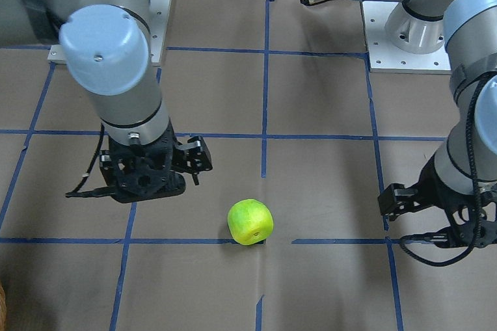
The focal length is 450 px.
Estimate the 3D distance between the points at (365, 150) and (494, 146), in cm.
54.3
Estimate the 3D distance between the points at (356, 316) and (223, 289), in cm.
23.9
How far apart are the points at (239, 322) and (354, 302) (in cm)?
20.4
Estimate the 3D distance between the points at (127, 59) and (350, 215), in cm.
56.0
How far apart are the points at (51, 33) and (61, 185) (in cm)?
47.8
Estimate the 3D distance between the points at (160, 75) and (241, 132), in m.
0.25
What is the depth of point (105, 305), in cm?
78.2
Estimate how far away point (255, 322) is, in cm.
77.7
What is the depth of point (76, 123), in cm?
95.7
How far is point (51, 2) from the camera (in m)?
0.48
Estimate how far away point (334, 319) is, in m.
0.79
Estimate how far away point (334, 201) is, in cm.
90.0
